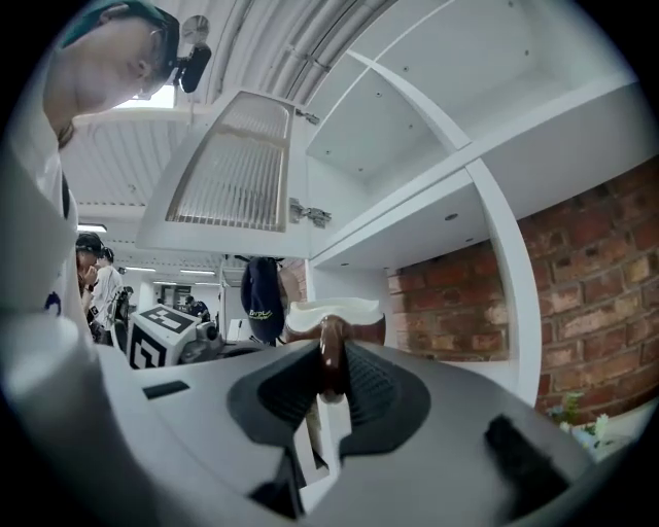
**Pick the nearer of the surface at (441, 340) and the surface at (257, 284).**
the surface at (441, 340)

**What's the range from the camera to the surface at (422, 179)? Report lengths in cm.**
~12.1 centimetres

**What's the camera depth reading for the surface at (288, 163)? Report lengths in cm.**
~33.7 centimetres

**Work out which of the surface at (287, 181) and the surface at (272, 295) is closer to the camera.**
the surface at (287, 181)

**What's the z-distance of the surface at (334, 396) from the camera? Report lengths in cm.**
~9.1 centimetres

